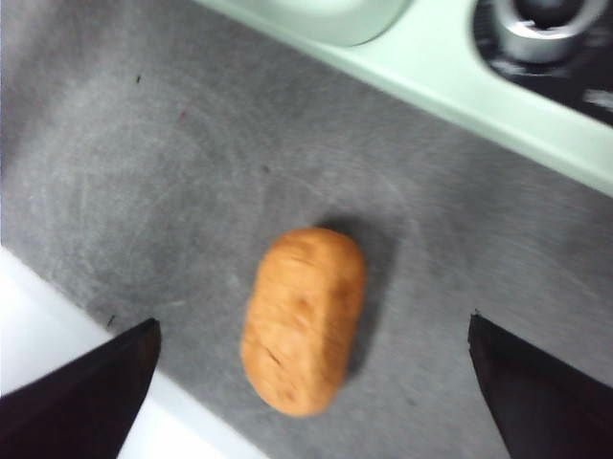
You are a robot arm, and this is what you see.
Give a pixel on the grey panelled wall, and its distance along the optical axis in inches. I can't find the grey panelled wall in this picture.
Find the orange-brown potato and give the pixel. (305, 318)
